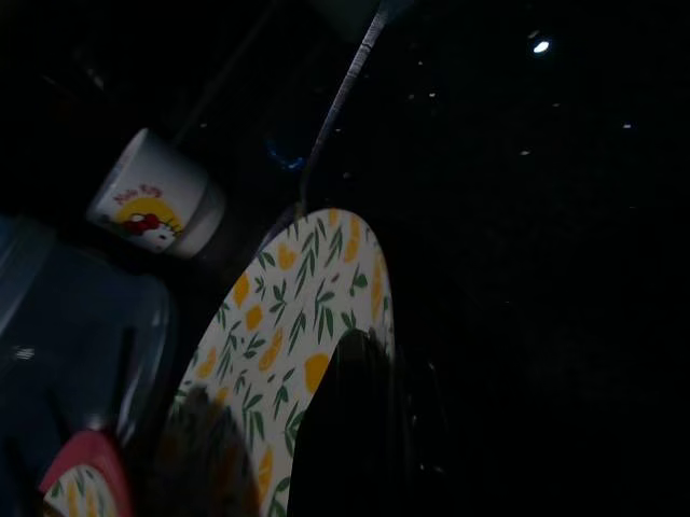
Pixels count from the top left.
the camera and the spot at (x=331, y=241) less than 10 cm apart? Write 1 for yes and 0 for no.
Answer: 0
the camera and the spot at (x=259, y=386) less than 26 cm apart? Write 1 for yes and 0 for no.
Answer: 1
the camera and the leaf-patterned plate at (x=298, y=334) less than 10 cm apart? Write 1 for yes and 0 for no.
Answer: 0
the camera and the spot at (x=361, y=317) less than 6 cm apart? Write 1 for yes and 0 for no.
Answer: 0
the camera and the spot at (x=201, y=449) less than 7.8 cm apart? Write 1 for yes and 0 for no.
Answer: 0
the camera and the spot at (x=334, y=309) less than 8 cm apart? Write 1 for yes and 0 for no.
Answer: 0
